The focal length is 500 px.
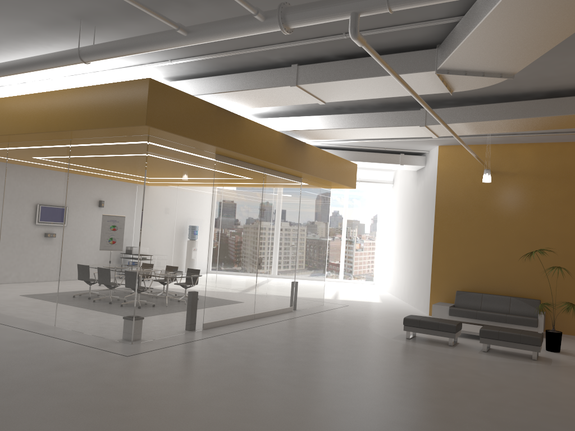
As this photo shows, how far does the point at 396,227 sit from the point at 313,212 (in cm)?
571

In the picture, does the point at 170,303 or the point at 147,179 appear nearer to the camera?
the point at 147,179

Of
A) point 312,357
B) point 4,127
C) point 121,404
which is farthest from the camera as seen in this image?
point 4,127

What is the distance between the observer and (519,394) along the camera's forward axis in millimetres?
6481

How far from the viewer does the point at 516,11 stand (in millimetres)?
4685

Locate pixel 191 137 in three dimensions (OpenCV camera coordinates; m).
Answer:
(-1.54, -1.25, 7.99)

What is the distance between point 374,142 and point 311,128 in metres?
3.67

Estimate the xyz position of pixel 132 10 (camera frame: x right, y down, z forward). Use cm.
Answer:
(-191, -254, 616)

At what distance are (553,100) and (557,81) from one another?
1.44 ft

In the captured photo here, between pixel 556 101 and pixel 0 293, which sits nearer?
pixel 556 101

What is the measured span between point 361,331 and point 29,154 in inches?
287

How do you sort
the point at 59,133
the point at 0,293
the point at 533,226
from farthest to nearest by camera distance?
the point at 533,226, the point at 0,293, the point at 59,133

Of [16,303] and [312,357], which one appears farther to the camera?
[16,303]

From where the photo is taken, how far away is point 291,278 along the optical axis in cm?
1205

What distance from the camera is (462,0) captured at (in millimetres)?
5351

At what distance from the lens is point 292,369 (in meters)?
6.92

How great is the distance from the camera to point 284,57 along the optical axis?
7.44 metres

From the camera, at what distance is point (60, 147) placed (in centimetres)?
890

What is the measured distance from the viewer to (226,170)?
31.6 feet

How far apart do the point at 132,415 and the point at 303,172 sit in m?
7.33

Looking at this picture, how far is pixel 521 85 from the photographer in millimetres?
7966

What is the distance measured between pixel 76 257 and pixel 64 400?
379cm

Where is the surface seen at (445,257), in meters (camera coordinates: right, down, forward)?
(4.10, 1.10, 12.97)
